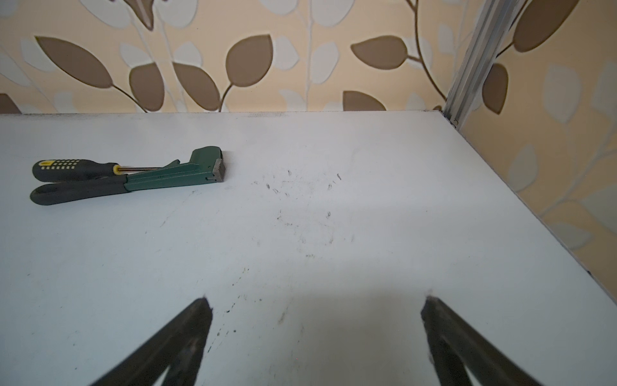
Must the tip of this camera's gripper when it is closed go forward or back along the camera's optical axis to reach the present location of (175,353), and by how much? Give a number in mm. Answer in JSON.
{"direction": "back", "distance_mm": 21}

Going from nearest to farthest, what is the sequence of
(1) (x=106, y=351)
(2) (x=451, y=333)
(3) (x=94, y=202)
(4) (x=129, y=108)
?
(2) (x=451, y=333) < (1) (x=106, y=351) < (3) (x=94, y=202) < (4) (x=129, y=108)

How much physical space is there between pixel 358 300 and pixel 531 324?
5.44 inches

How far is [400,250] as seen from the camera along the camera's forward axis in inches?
8.78

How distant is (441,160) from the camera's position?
1.078 feet

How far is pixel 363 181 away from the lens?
0.977 ft

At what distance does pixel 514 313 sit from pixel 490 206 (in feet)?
0.397

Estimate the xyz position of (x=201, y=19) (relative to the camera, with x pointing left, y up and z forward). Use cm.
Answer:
(20.0, 27.3, 37.8)

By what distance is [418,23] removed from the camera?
38.5 cm

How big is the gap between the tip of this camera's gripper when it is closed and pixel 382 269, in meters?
0.134

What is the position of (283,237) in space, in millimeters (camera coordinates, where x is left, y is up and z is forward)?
(35, -51, 234)

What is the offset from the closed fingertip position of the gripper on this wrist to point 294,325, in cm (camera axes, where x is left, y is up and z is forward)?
(1.7, -5.5, 8.1)

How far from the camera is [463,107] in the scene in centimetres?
45.2

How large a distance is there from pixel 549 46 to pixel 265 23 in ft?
1.419

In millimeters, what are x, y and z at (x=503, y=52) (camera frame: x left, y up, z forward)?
(-326, 219, 376)

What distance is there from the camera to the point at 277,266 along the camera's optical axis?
8.33 inches

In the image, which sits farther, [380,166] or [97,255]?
[380,166]

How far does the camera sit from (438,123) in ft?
1.333

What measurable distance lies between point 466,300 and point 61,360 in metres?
0.321

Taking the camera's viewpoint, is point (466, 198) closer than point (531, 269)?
No

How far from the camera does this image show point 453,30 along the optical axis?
0.392m

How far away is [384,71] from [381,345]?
433mm

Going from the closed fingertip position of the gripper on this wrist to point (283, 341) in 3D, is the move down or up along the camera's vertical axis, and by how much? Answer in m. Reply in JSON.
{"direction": "down", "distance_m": 0.062}

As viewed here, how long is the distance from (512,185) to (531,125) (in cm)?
8.9

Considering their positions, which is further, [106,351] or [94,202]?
[94,202]

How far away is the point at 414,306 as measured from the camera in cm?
18.5

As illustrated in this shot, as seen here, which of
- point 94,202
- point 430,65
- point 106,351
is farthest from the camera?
point 430,65
